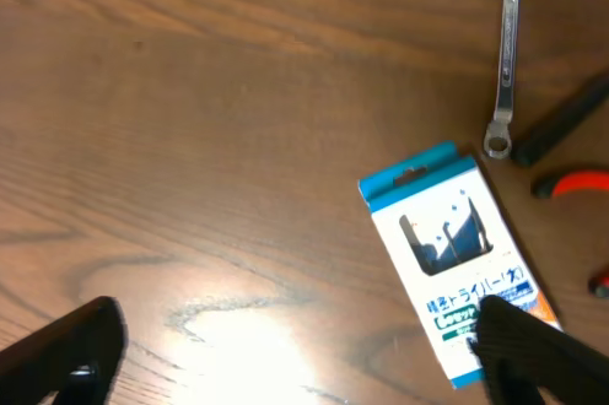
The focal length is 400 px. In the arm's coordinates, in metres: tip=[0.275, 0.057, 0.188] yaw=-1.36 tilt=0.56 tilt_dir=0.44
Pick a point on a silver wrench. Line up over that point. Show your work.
Silver wrench: pixel (497, 145)
Spot straight below the gripper: (331, 262)
Error right in the picture ≈ 0.117 m
Error up in the picture ≈ 0.083 m
Picture right, in the arm's axes = (cos(yaw), sin(yaw)) = (cos(-1.36), sin(-1.36)) = (0.209, -0.978)
Picture up, in the arm's axes = (-sin(yaw), cos(yaw)) = (0.978, 0.209)
Move = error right × picture right + error up × picture up = 0.117 × (0.209, -0.978) + 0.083 × (0.978, 0.209) = (0.106, -0.097) m
Goal = tip + move = (0.275, 0.057) + (0.106, -0.097) = (0.381, -0.040) m
Length of the move = √(0.106² + (-0.097)²) = 0.144 m
Lined up already (within 0.02 m)? 0.144 ≥ 0.02, so no
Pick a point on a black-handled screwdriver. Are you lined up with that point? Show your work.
Black-handled screwdriver: pixel (571, 114)
Spot straight below the gripper: (331, 262)
Error right in the picture ≈ 0.163 m
Error up in the picture ≈ 0.101 m
Picture right, in the arm's axes = (cos(yaw), sin(yaw)) = (cos(-1.36), sin(-1.36)) = (0.209, -0.978)
Picture up, in the arm's axes = (-sin(yaw), cos(yaw)) = (0.978, 0.209)
Move = error right × picture right + error up × picture up = 0.163 × (0.209, -0.978) + 0.101 × (0.978, 0.209) = (0.133, -0.138) m
Goal = tip + move = (0.275, 0.057) + (0.133, -0.138) = (0.408, -0.081) m
Length of the move = √(0.133² + (-0.138)²) = 0.192 m
Lined up (within 0.02 m)? 0.192 ≥ 0.02, so no
